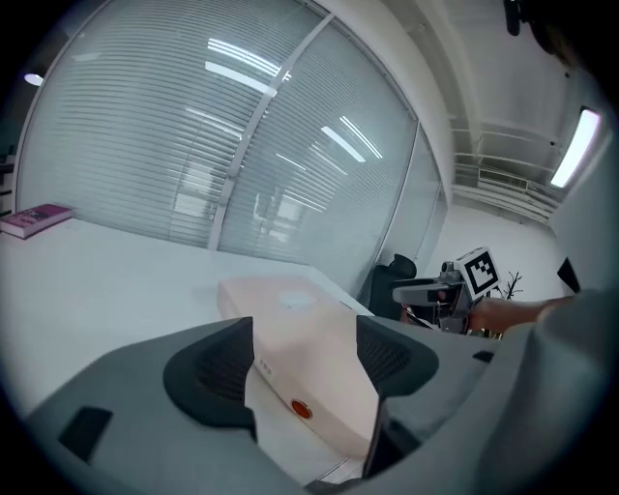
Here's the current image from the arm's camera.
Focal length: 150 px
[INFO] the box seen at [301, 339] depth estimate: 18.7 centimetres.
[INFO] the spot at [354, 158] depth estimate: 71.1 centimetres.
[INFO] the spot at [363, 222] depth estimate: 91.7 centimetres.
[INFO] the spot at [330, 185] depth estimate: 69.4 centimetres.
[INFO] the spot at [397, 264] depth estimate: 107.3 centimetres.
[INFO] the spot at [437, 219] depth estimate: 195.5 centimetres.
